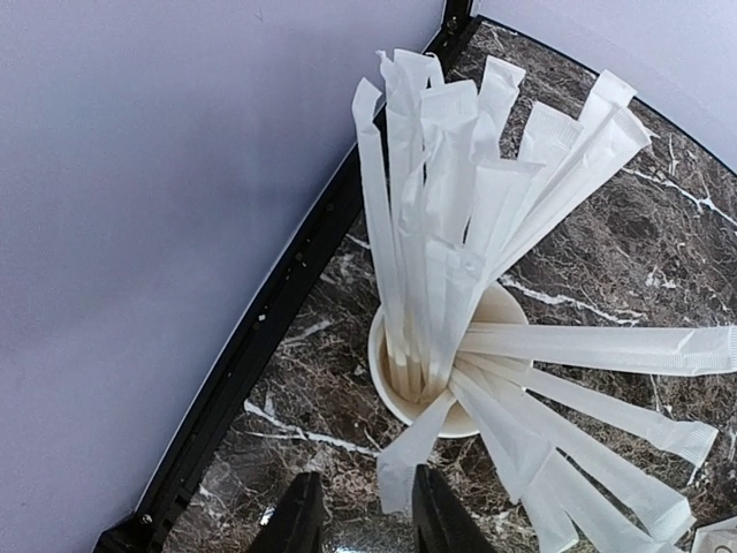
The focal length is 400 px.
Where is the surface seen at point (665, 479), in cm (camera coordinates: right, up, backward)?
(29.3, -19.3, -26.4)

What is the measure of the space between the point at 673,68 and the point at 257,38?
48.6 cm

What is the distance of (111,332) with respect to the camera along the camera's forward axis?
189 millimetres

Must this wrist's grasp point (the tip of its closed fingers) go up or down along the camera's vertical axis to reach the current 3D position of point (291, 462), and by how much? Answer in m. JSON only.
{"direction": "down", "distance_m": 0.089}

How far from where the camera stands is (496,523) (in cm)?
26.3

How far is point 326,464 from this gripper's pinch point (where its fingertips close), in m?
0.210

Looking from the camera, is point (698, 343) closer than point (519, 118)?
Yes

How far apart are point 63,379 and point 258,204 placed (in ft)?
0.584

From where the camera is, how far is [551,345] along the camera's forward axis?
16.3 cm

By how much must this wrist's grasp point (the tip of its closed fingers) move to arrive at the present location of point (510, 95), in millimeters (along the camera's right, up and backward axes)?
(52, 119, -32)

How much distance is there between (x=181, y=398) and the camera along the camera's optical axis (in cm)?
31.0

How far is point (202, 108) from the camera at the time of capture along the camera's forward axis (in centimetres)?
17.5

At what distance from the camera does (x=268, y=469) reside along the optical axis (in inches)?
10.98

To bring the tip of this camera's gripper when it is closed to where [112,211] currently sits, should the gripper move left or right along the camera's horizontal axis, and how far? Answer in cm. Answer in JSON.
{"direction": "left", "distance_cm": 11.4}

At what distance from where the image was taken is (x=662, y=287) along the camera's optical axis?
315 mm

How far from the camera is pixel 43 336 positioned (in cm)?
14.0

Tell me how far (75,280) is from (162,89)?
0.310ft

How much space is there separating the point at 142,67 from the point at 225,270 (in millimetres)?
175

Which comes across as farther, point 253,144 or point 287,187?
point 287,187

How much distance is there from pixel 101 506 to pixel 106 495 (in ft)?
0.042

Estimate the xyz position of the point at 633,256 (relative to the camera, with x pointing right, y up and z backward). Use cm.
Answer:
(27.1, 2.1, -32.4)

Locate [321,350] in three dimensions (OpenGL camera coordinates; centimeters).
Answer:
(-2.9, -5.7, -30.5)

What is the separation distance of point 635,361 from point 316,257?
25.6 centimetres

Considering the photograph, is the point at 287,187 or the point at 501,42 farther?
the point at 501,42

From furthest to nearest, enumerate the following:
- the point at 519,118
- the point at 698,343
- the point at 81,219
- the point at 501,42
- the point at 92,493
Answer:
the point at 501,42
the point at 519,118
the point at 92,493
the point at 81,219
the point at 698,343

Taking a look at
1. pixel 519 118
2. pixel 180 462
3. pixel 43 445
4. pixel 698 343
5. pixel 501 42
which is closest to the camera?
pixel 698 343

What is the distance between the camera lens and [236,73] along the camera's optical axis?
0.183 metres
